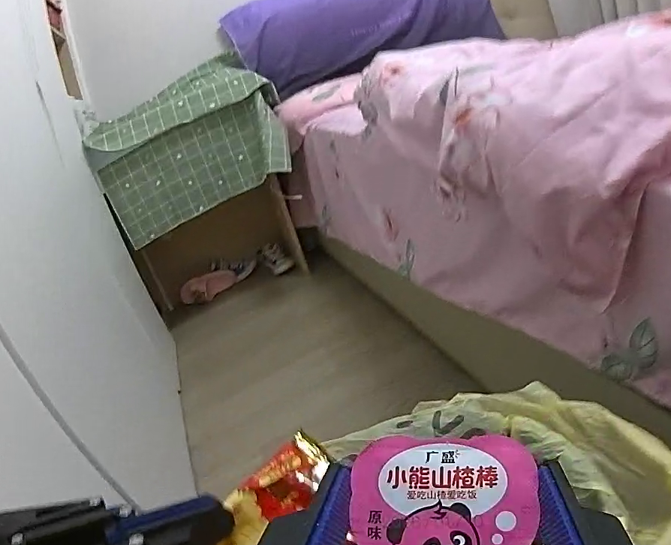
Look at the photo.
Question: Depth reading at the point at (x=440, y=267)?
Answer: 86 centimeters

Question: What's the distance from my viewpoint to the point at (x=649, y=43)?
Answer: 38 centimeters

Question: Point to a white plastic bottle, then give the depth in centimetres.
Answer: No white plastic bottle in view, so I can't say.

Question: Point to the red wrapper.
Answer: (x=284, y=475)

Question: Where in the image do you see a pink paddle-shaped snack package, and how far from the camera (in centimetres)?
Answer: (x=438, y=531), 10 centimeters

